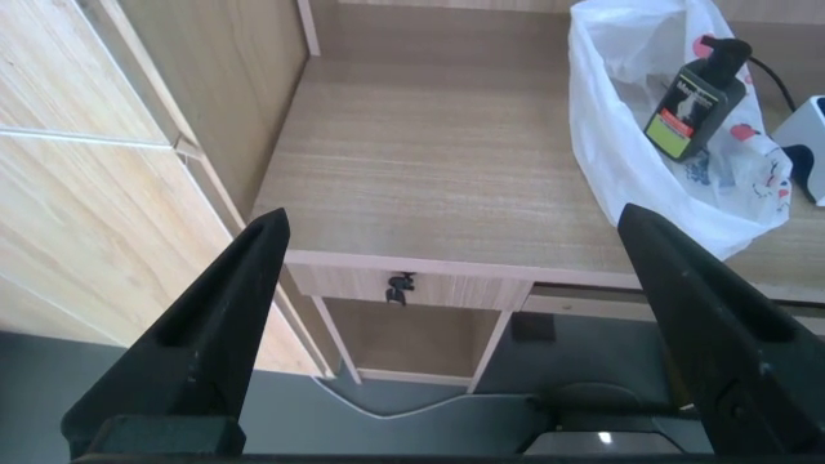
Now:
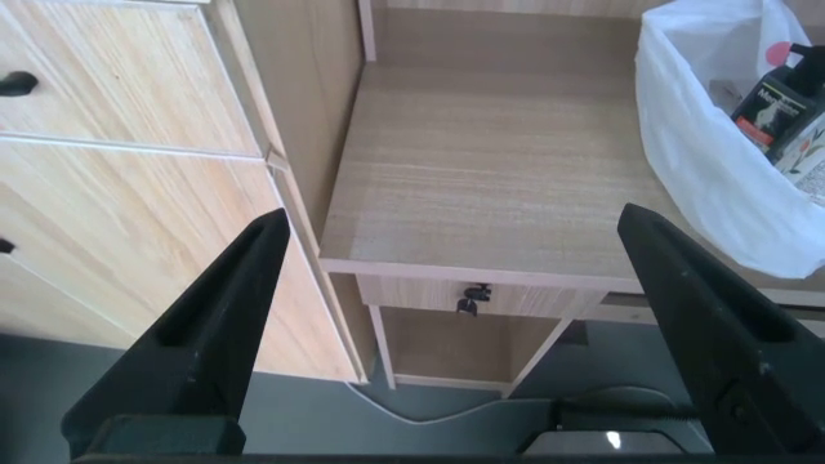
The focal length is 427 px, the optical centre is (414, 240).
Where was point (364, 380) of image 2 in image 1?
[329, 375]
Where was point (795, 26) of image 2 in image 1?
[719, 19]
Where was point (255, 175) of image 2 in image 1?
[168, 163]
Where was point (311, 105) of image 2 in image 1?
[233, 96]
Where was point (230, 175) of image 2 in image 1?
[144, 163]
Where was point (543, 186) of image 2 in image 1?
[470, 177]
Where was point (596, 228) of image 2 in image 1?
[518, 218]
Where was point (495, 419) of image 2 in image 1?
[460, 414]
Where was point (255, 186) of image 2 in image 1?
[171, 174]
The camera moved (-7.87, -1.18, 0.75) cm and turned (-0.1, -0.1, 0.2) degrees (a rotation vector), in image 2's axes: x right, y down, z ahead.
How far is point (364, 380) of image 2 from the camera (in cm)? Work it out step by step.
In image 1: (329, 375)
Lens distortion: small
Without the rotation = (329, 375) rotated by (0.1, 0.1, -0.2) degrees = (330, 374)
Shift in x = 330 - 364 = -34 px
Pixels from centre = 330 - 414 = -84 px
Depth = (focal length × move right - pixels from centre × move ahead) / shift = (427 × (-7.87) - (-84) × 0.75) / (-34) = (-3360.49 - (-63)) / (-34) = -3297.49 / (-34) = 97.0 cm
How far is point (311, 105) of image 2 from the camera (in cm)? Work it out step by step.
In image 1: (233, 96)
Lens distortion: small
Without the rotation = (233, 96) rotated by (0.1, 0.1, -0.2) degrees = (233, 96)
Shift in x = 233 - 311 = -78 px
Pixels from centre = 233 - 414 = -181 px
Depth = (focal length × move right - pixels from centre × move ahead) / shift = (427 × (-7.87) - (-181) × 0.75) / (-78) = (-3360.49 - (-135.75)) / (-78) = -3224.74 / (-78) = 41.3 cm
